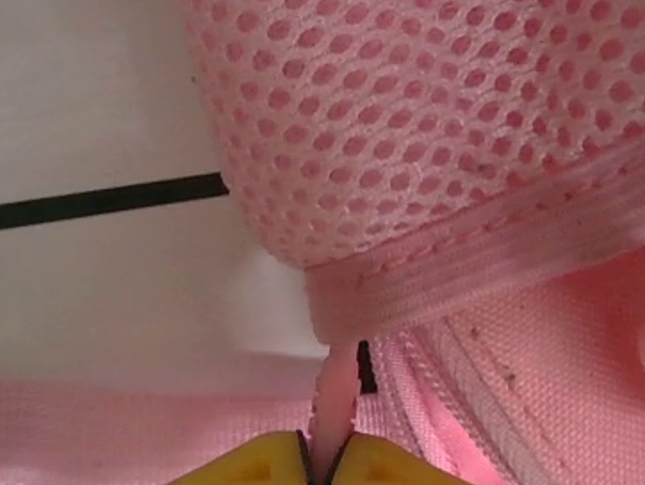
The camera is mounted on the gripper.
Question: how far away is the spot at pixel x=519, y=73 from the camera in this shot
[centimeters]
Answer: It's roughly 10.3 cm from the lens.

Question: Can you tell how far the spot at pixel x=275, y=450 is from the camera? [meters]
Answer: The camera is 0.086 m from the spot at pixel x=275, y=450.

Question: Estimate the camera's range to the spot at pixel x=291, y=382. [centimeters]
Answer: I'd estimate 12.0 cm.

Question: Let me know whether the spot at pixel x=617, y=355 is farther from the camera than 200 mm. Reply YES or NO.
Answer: NO

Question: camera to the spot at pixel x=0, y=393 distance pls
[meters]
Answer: 0.107 m from the camera.

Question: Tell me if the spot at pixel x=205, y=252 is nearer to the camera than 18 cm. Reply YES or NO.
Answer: YES

